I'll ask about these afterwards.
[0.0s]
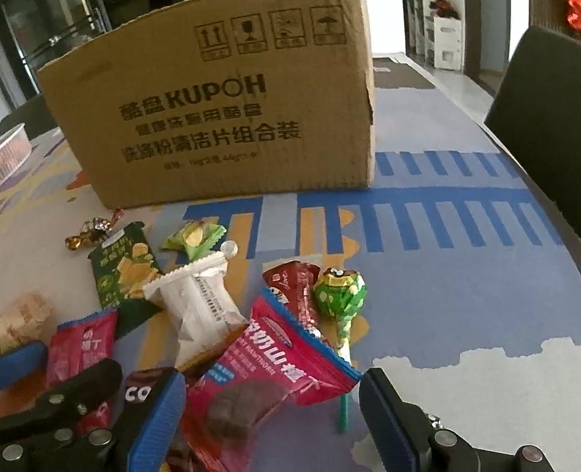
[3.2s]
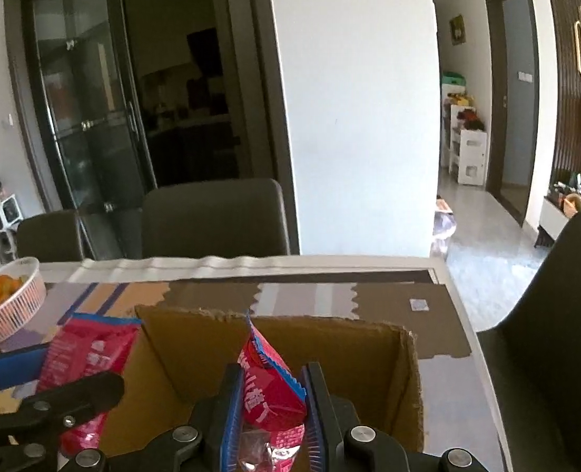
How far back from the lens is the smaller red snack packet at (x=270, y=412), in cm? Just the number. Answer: 9.6
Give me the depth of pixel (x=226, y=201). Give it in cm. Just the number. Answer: 72.8
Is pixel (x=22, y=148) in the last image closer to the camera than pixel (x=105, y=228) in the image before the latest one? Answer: No
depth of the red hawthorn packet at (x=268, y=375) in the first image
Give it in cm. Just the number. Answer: 10.9
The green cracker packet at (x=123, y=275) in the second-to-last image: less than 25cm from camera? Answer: Yes
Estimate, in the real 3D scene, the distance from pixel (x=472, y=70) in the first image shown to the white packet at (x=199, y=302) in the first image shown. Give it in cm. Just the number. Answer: 374.7
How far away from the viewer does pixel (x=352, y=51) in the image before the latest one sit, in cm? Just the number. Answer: 15.8
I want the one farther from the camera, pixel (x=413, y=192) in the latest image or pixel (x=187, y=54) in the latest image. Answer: pixel (x=187, y=54) in the latest image
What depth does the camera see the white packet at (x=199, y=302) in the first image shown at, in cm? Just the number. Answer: 14.4
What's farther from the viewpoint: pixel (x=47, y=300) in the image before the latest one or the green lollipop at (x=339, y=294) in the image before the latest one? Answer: pixel (x=47, y=300) in the image before the latest one
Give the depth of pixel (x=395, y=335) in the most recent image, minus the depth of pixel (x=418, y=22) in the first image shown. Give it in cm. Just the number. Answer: -277.5
